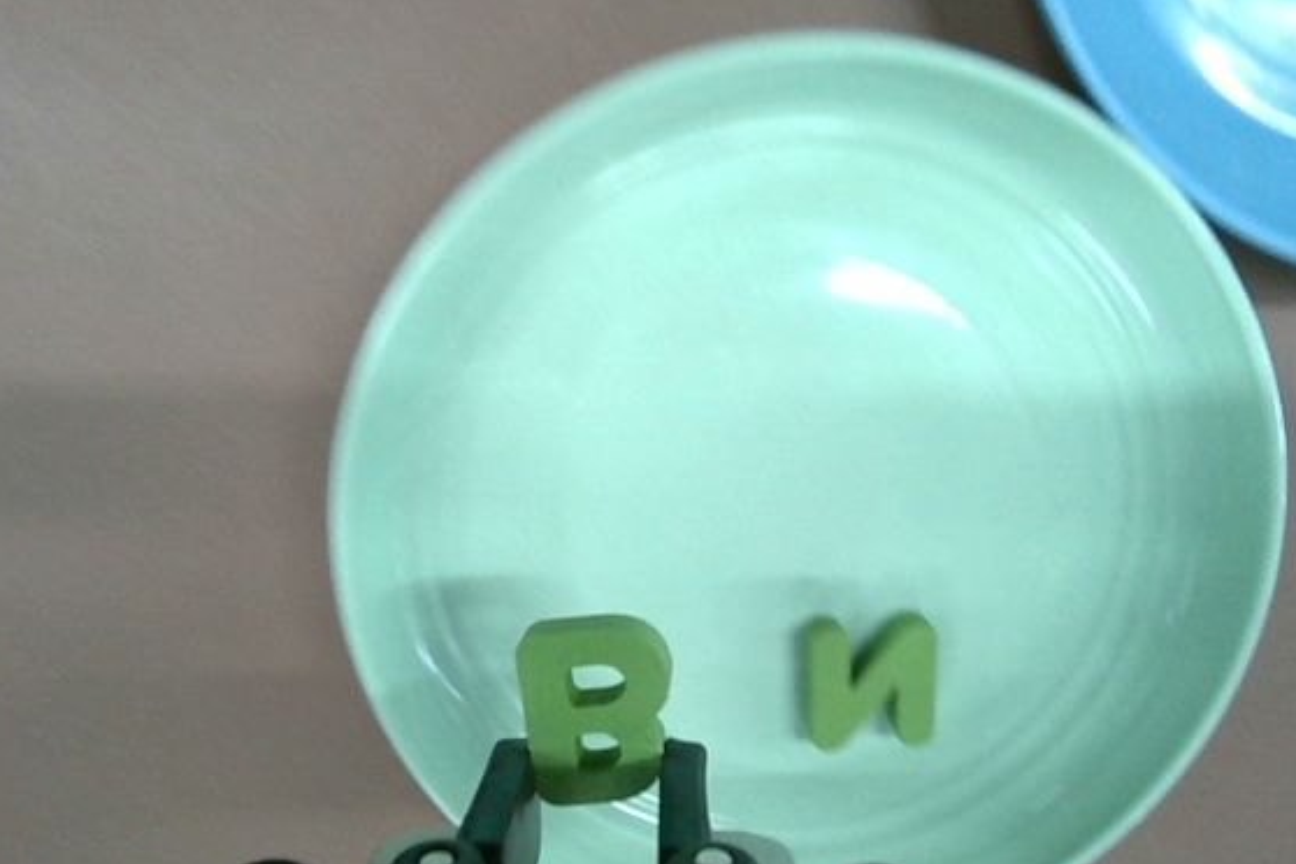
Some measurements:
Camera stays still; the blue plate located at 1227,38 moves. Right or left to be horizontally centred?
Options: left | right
left
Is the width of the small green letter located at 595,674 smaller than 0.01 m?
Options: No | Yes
No
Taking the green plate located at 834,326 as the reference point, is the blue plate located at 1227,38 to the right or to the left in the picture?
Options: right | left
right
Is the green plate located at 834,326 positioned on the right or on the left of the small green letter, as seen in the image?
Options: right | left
right
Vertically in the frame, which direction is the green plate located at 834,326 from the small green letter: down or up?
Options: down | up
up
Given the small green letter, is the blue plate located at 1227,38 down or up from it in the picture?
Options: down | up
up
